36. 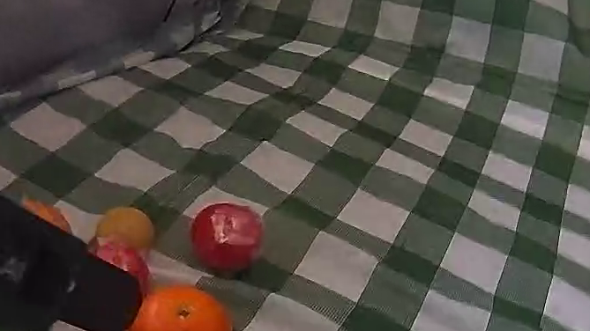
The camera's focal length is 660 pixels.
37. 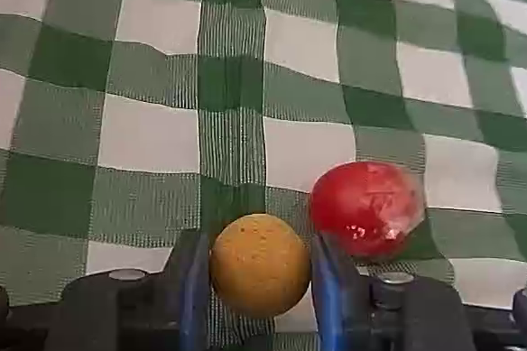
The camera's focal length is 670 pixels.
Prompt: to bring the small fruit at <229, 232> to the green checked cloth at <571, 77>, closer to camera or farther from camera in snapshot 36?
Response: farther

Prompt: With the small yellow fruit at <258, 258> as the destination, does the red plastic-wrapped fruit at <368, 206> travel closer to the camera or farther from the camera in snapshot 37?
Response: closer

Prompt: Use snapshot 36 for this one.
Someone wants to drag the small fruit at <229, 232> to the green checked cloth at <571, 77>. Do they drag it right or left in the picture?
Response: right

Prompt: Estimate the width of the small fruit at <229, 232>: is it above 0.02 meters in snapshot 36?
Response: Yep

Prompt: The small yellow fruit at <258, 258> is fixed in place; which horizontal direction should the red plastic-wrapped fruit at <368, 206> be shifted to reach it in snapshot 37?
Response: left

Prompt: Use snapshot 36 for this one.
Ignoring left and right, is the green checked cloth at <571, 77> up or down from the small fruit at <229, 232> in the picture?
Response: up

